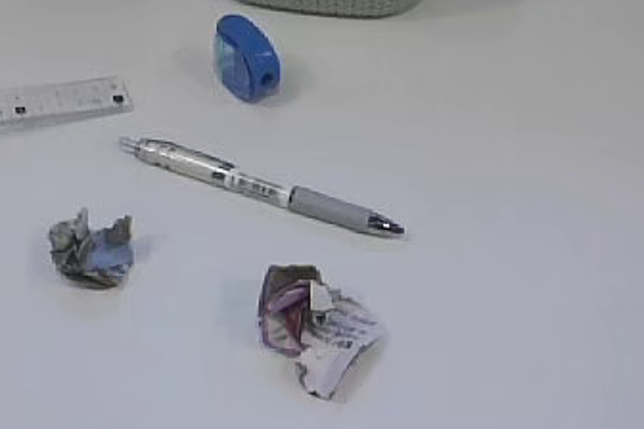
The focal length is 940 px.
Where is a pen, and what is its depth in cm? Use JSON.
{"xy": [183, 161], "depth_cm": 46.0}
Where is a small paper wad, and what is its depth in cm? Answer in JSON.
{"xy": [311, 324], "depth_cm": 39.2}
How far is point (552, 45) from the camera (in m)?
0.53
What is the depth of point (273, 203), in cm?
45.0
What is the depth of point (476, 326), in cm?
40.8
